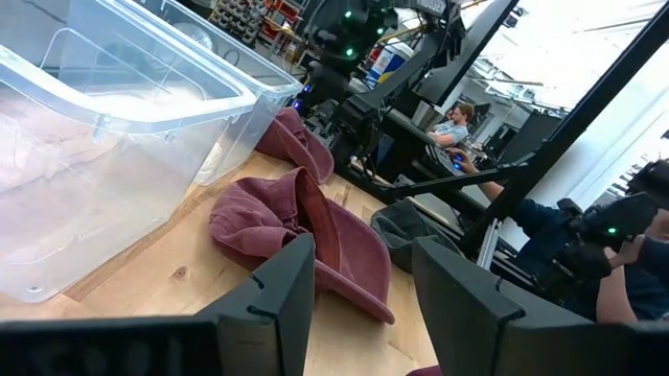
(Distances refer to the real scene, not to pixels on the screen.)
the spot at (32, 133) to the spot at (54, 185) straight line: 3.0 cm
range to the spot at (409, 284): 48.1 cm
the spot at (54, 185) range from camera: 17.9 cm
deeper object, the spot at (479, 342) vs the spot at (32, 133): the spot at (32, 133)
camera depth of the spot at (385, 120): 101.9 cm
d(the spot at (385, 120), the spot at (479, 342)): 98.8 cm
